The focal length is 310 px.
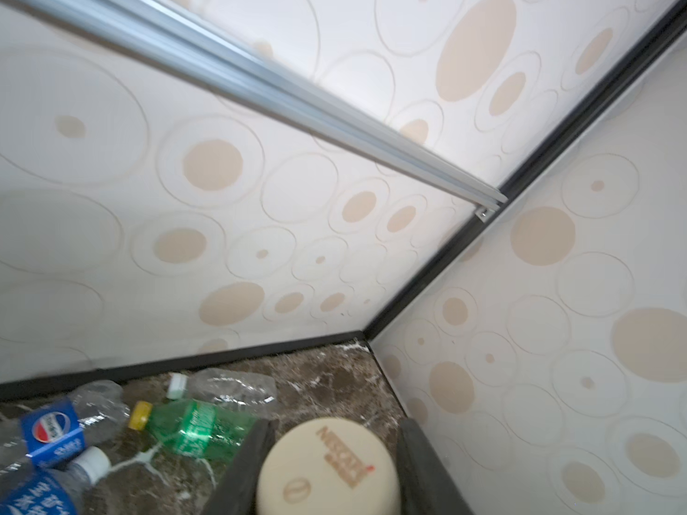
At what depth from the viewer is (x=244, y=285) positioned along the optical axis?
1.574 ft

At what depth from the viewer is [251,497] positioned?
0.063m

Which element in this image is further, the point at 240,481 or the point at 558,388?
the point at 558,388

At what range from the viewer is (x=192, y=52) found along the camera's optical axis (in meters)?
0.208

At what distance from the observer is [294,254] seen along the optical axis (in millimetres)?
483

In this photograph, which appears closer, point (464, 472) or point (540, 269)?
point (540, 269)

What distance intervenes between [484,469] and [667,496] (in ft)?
0.881

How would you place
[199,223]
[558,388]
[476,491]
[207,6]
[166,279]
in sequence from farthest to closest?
[476,491]
[558,388]
[166,279]
[199,223]
[207,6]

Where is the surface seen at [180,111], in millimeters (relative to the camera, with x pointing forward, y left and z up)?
(262, 139, 116)

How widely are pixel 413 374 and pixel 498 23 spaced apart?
2.162 ft

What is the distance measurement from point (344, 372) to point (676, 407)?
530mm

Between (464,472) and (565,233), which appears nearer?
(565,233)

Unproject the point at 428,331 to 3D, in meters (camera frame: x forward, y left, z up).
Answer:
(0.748, -0.201, -0.166)

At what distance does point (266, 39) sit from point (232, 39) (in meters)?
0.041

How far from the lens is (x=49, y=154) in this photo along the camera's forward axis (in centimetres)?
24.0

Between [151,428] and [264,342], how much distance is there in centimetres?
25.8

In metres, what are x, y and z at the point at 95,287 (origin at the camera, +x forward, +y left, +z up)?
(0.349, 0.287, -0.032)

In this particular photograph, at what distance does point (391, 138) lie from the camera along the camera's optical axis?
0.350 meters

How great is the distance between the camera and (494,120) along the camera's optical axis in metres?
0.471

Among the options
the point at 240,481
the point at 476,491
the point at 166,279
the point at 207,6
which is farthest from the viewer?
the point at 476,491

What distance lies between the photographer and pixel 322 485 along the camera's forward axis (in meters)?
0.066

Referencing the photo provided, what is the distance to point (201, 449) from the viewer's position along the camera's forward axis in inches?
15.17

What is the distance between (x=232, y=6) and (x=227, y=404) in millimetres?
448
